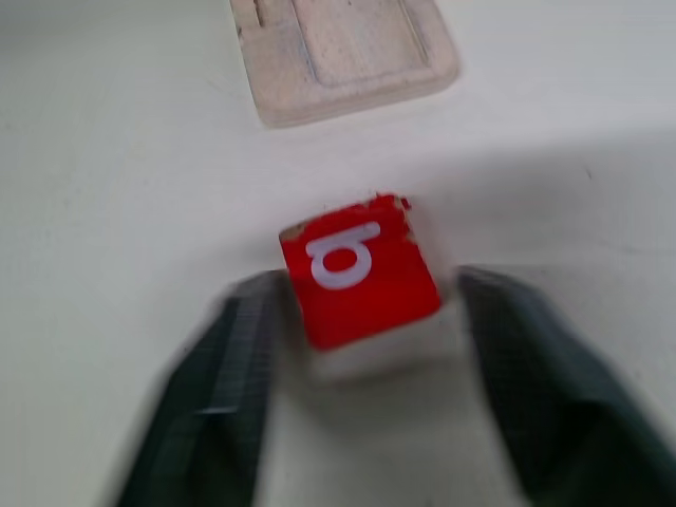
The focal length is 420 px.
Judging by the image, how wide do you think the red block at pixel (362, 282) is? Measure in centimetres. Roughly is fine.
3 cm, roughly.
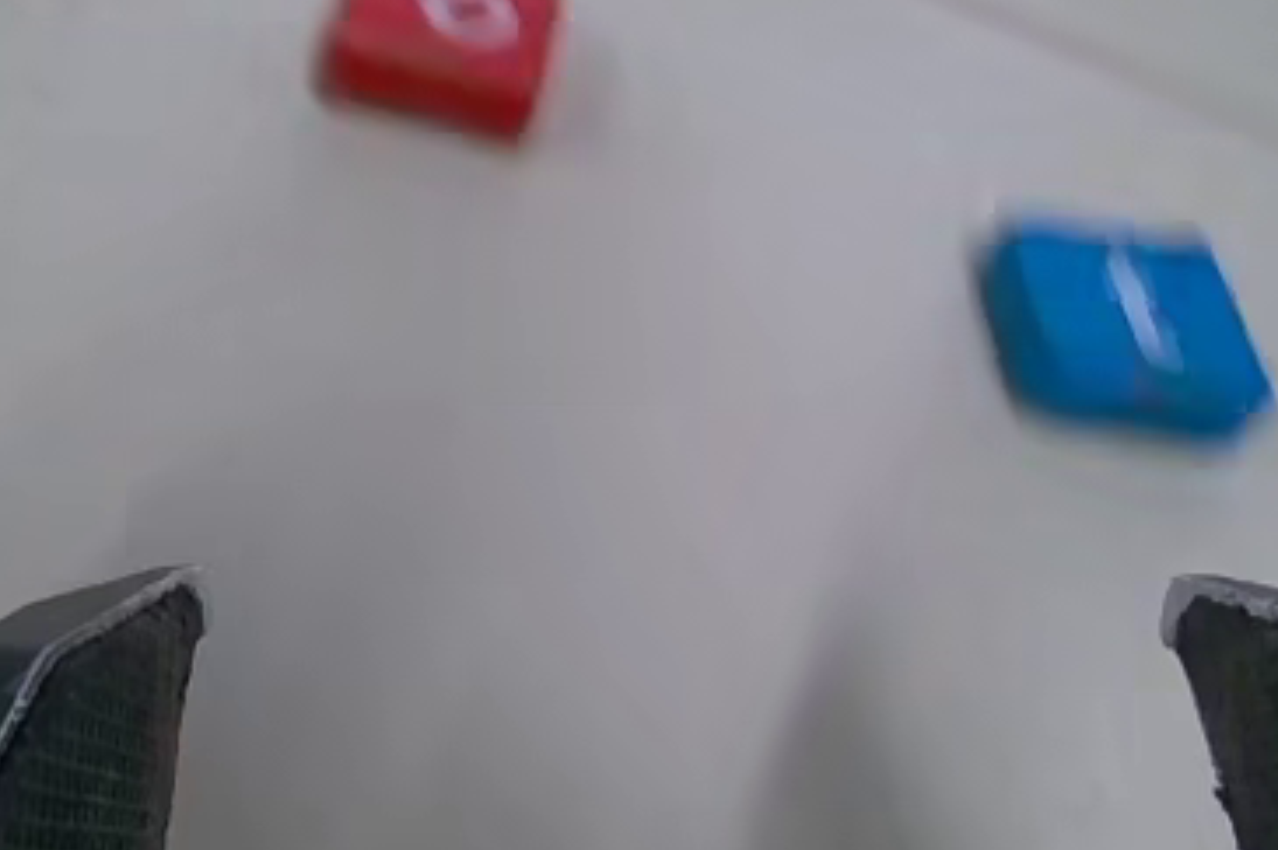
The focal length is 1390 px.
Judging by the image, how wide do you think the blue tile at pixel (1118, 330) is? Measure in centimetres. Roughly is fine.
3 cm, roughly.
